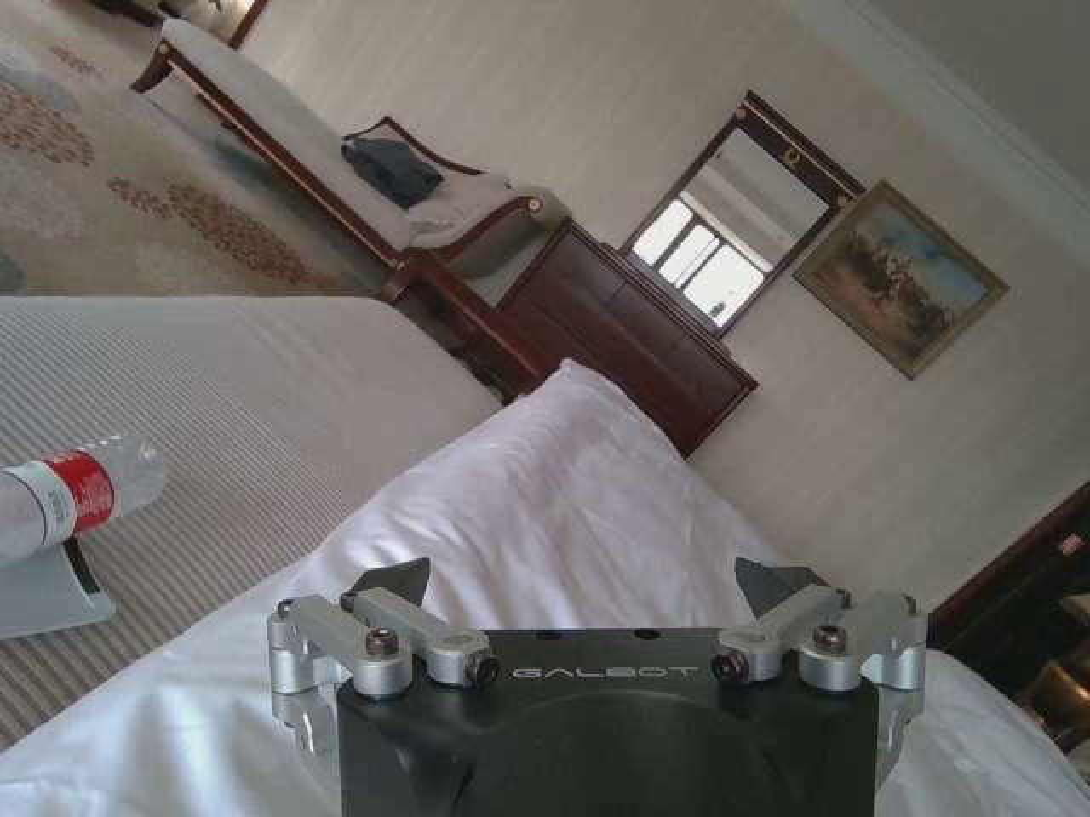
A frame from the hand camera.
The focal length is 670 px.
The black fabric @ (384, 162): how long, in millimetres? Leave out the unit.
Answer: 435
